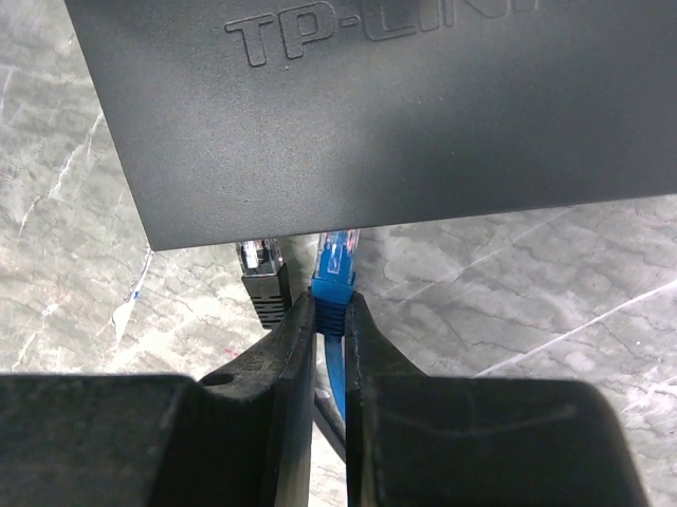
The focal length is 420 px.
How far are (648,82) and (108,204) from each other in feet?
0.550

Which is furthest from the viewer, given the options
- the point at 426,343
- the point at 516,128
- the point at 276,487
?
the point at 426,343

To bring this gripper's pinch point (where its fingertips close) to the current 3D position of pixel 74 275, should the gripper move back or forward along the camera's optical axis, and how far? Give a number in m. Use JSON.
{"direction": "forward", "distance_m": 0.020}

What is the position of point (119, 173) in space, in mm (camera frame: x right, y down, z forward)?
(-81, -28, 148)

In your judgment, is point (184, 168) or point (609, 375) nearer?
point (184, 168)

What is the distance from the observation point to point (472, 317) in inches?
5.74

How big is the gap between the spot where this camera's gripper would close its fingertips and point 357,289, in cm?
1.0

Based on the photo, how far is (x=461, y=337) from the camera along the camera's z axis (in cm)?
15.0

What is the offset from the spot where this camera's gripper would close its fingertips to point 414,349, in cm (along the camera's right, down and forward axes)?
(3.1, 1.8, 0.6)

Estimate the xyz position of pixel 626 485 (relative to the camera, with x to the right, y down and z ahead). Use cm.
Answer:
(2.1, 1.7, 3.0)

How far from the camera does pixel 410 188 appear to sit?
0.349 ft

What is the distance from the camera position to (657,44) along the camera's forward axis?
0.086 m

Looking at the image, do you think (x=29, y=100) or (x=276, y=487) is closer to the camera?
(x=276, y=487)

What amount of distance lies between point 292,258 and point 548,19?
0.332 feet

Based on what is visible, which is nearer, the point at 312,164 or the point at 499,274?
the point at 312,164

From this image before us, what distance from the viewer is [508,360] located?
0.150 meters

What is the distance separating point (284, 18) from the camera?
9.5 centimetres

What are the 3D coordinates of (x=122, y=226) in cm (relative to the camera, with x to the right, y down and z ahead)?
(-8.5, -0.9, 15.6)

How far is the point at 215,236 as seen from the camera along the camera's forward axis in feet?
0.391

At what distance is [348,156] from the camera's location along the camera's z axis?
105 millimetres

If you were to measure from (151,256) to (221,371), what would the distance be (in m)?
0.096

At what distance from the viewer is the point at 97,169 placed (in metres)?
0.149

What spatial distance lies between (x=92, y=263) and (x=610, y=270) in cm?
18.9

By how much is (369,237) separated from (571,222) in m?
0.063

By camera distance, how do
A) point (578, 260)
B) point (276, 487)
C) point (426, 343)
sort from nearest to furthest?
point (276, 487) → point (578, 260) → point (426, 343)

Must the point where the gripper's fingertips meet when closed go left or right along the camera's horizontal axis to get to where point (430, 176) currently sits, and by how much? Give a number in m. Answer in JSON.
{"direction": "right", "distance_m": 0.026}
